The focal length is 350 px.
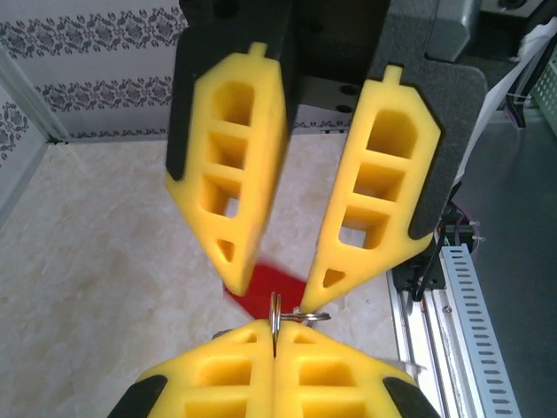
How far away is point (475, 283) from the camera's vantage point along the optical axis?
510 millimetres

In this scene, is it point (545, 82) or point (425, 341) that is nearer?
point (425, 341)

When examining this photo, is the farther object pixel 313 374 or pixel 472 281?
pixel 472 281

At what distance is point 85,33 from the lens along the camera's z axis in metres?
0.65

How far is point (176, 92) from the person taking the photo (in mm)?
90

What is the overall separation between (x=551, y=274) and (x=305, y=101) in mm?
551

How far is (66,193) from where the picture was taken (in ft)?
2.27

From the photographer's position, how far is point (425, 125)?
0.08m

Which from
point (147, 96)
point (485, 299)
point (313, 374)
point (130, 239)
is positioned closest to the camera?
point (313, 374)

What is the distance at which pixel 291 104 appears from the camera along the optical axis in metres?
0.12

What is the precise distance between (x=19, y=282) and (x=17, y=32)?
0.47 metres

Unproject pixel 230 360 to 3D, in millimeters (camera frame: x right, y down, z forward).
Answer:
(-10, 32, 72)

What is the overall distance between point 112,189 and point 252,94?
0.68 metres

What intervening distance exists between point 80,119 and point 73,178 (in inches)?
7.36

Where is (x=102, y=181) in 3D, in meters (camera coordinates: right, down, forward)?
(-0.360, -0.055, 0.703)

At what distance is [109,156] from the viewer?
74.8cm

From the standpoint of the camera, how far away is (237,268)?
96 mm
